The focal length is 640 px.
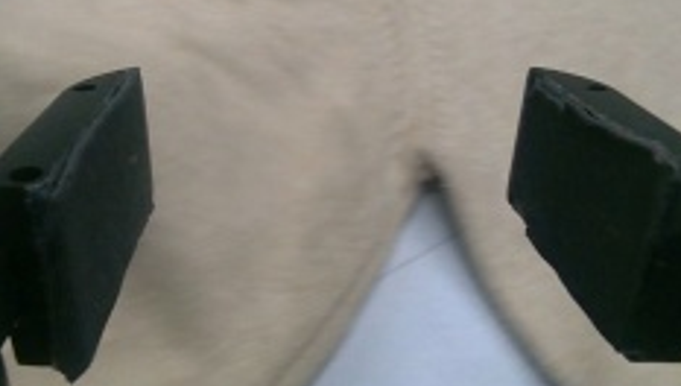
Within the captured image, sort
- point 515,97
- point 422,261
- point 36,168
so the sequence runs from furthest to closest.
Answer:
point 515,97 > point 422,261 > point 36,168

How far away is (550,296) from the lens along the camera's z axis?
0.18m

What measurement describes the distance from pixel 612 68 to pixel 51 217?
205 mm

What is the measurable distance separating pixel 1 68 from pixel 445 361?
0.17 metres

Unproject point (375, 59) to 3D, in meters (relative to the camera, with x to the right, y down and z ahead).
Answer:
(0.012, -0.046, 0.222)

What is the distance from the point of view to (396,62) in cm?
22.0

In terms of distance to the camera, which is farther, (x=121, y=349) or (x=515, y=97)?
(x=515, y=97)

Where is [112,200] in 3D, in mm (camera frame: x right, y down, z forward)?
(-35, 1, 96)

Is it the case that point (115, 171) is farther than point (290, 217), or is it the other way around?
point (290, 217)

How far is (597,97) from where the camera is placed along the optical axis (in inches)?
4.06

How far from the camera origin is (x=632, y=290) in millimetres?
90

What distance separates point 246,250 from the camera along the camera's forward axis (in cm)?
18.3

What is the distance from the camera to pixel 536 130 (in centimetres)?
11.1

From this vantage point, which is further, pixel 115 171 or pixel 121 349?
pixel 121 349

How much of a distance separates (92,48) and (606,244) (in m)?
0.18

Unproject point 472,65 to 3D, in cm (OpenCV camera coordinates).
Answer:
(4.5, -4.4, 22.1)

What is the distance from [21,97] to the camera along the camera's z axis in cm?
19.3

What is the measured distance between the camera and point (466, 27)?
230 mm

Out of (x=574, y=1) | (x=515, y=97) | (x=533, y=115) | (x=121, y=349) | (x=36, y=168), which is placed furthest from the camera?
(x=574, y=1)

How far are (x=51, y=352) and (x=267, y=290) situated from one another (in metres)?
0.10

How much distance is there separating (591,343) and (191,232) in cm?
11.5

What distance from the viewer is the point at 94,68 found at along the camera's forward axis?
0.20m

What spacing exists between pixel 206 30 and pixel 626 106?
157mm
